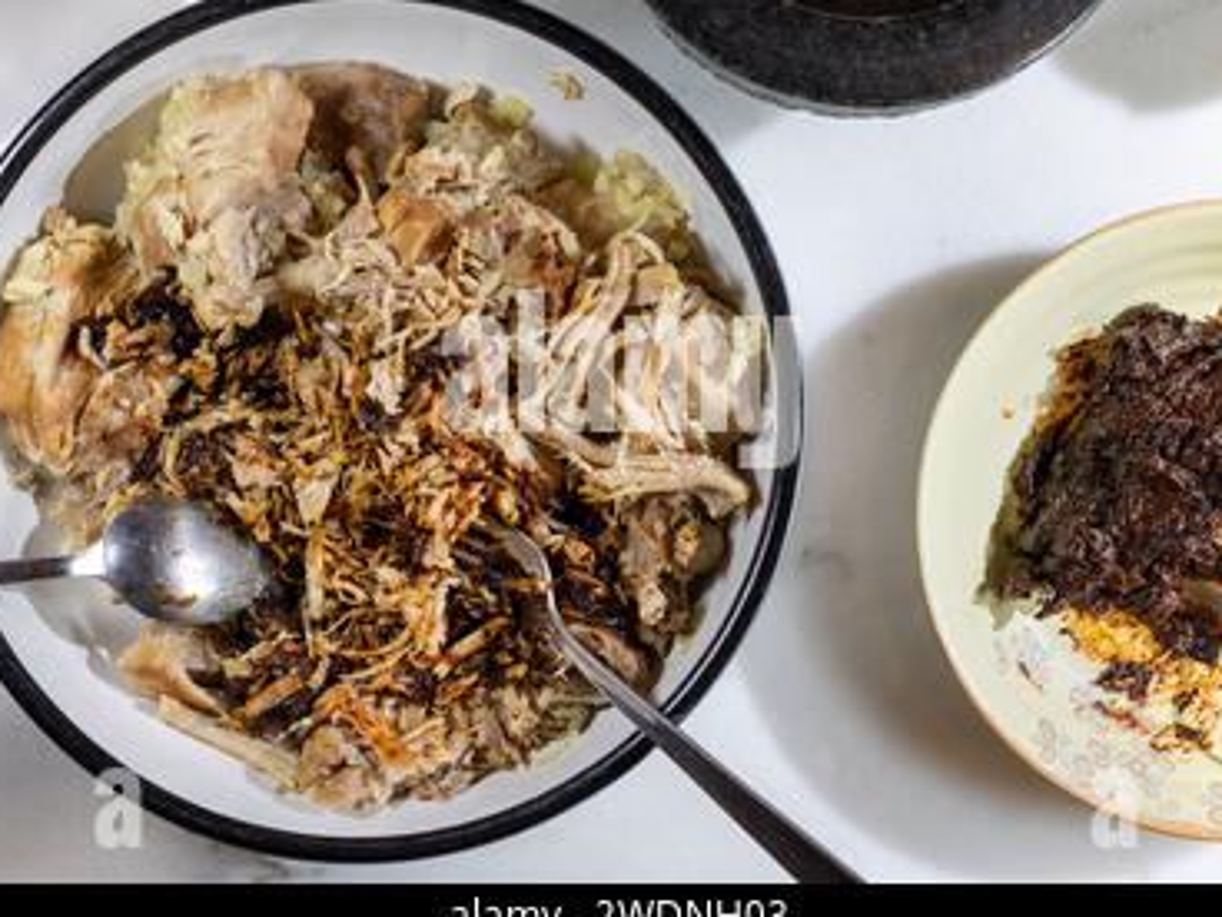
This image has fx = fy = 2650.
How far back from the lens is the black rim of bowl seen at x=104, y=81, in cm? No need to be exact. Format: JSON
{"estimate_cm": 85}
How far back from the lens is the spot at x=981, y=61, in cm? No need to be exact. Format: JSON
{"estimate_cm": 80}
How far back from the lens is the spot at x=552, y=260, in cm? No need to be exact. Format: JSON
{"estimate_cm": 86}
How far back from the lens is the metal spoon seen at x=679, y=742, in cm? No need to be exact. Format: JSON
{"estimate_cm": 82}
